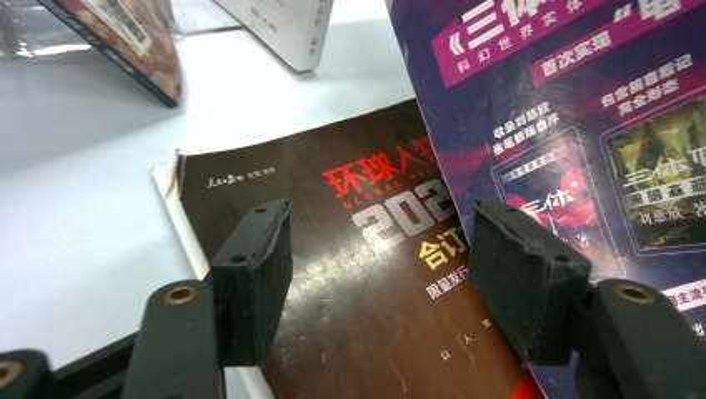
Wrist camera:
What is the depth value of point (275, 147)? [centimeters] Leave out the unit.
18.8
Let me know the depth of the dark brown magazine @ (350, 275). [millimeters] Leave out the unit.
156
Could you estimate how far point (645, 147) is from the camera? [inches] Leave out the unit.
5.1
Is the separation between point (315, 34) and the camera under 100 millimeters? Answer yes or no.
no
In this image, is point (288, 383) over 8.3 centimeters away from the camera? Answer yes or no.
yes
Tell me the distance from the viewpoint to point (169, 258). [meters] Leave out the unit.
0.147
